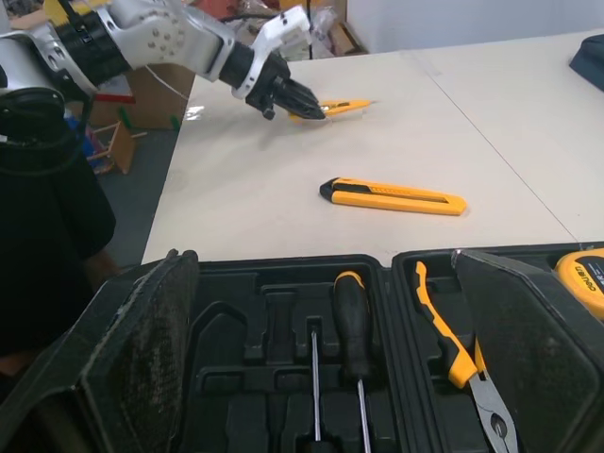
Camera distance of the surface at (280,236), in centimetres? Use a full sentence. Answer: From the lens, the surface at (280,236) is about 35.7cm away.
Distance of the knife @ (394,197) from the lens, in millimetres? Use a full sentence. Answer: The camera sees the knife @ (394,197) at a depth of 374mm.
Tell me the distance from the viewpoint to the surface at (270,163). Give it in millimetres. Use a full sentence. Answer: The range from the camera to the surface at (270,163) is 443mm.
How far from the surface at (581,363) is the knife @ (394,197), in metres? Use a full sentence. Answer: A string stretched from the knife @ (394,197) to the surface at (581,363) would measure 0.325m.
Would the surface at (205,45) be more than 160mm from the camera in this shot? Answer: Yes.
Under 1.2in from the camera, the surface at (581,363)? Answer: No.
